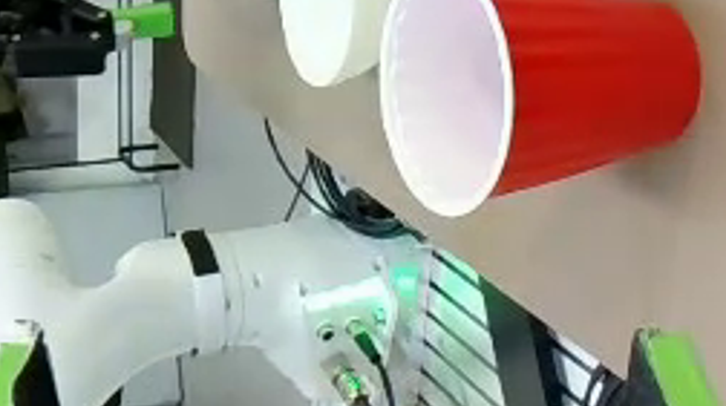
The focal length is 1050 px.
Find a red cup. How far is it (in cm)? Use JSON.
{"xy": [522, 84], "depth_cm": 35.1}
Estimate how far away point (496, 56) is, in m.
0.42
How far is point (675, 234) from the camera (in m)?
0.43
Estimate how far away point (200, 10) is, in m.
1.03
